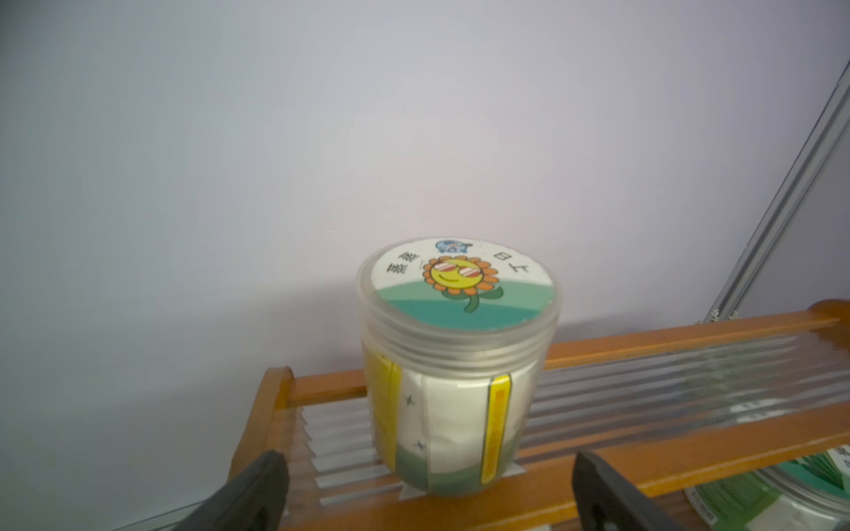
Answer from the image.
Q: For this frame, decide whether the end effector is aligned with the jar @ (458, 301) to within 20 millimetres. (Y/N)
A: N
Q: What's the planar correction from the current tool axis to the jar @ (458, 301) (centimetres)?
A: 1.2 centimetres to the right, 3.5 centimetres up
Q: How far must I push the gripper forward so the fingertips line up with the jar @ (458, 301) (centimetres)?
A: 3.3 centimetres
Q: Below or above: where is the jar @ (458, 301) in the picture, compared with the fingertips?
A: above
